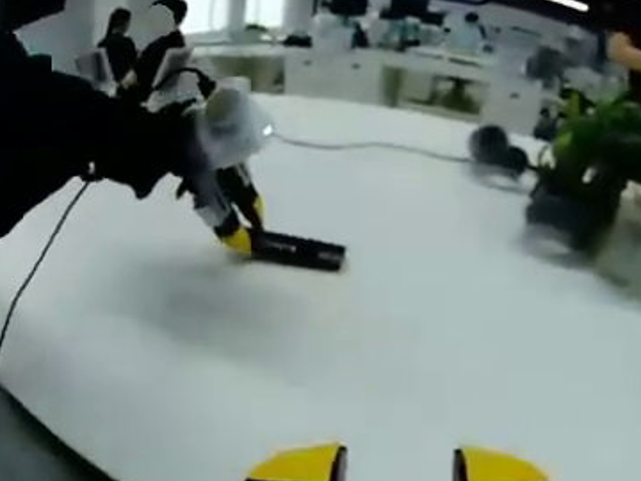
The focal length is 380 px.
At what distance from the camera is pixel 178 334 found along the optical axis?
346 millimetres

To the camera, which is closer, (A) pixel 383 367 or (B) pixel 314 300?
(A) pixel 383 367

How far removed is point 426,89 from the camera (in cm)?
336.1

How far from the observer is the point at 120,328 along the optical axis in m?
0.348

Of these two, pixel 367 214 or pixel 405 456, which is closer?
pixel 405 456

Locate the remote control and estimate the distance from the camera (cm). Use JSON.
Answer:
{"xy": [296, 248], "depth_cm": 43.7}

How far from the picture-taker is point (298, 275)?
42.5 centimetres

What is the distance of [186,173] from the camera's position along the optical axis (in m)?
0.354

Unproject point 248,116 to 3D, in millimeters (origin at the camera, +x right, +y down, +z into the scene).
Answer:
(-67, -109, 319)

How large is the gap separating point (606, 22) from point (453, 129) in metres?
4.691

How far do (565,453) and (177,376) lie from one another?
13.36 inches

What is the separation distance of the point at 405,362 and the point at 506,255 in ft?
0.803

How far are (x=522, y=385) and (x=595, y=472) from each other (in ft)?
0.361

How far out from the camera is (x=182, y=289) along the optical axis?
0.400m

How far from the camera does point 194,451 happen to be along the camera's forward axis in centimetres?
24.4

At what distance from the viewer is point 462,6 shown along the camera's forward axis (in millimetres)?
4074

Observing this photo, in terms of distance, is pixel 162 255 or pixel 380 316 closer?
pixel 380 316

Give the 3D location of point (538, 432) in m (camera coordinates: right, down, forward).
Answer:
(0.175, 0.160, 0.245)
